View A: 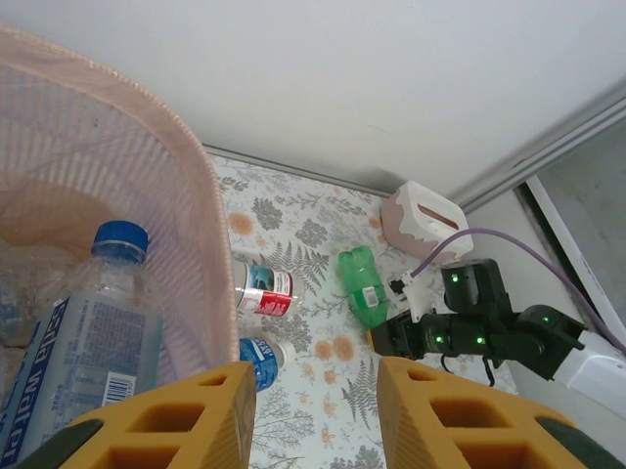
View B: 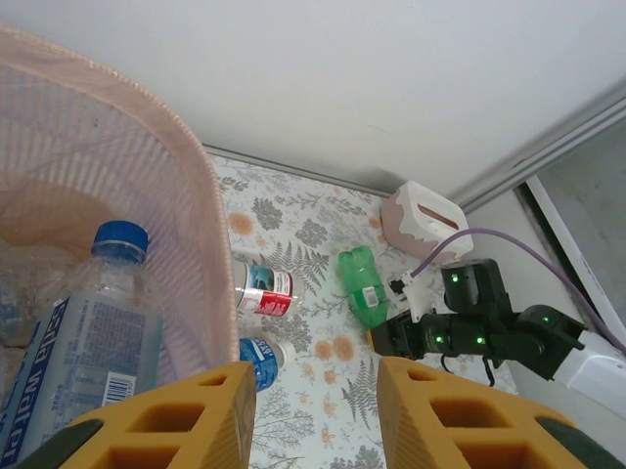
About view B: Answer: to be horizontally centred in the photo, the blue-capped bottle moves right.
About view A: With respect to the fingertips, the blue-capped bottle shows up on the left side of the frame.
